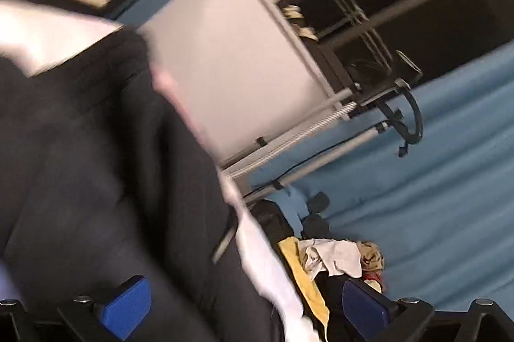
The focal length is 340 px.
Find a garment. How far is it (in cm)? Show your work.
Position in the image: (336, 257)
Opposite edges: (329, 240), (330, 275)
Size in pixels = sqrt((330 - 329)^2 + (275 - 240)^2) = 35 px
Actual size ≈ 12.4 cm
Distance = focal length * actual size / size in pixels = 340 * 12.4 / 35 = 120.5 cm
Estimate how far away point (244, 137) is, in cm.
150.3
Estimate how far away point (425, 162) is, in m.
1.291
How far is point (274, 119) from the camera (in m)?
1.450
